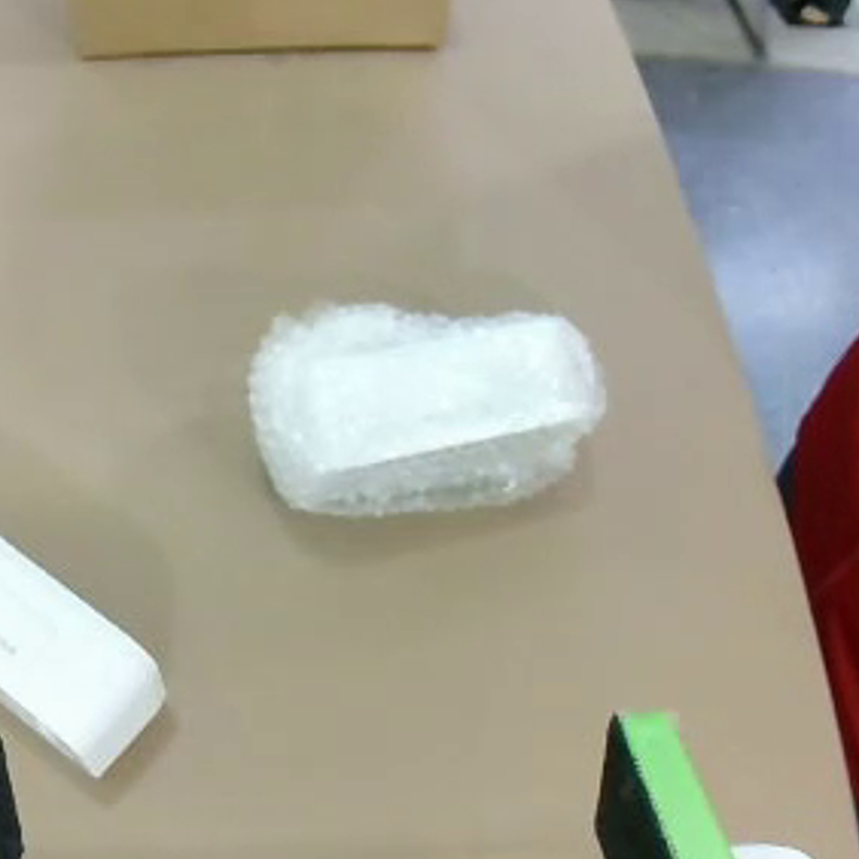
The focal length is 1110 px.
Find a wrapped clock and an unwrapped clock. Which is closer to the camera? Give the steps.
Wrapped clock: at (421, 412), depth ≈ 46.2 cm
Unwrapped clock: at (4, 622), depth ≈ 41.7 cm
Comparison: 41.7 < 46.2
Closer: unwrapped clock
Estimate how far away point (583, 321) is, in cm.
59.3
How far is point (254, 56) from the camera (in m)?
0.699
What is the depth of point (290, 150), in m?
0.653
